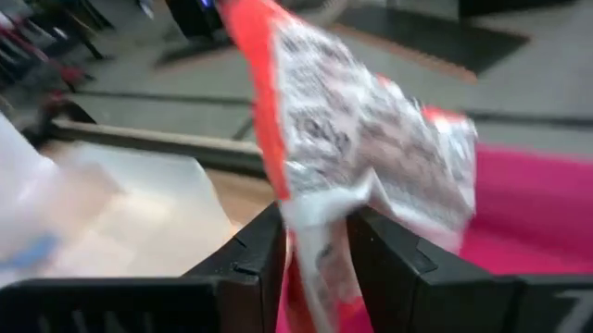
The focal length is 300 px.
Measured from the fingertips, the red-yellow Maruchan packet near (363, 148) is 0.029 m away.
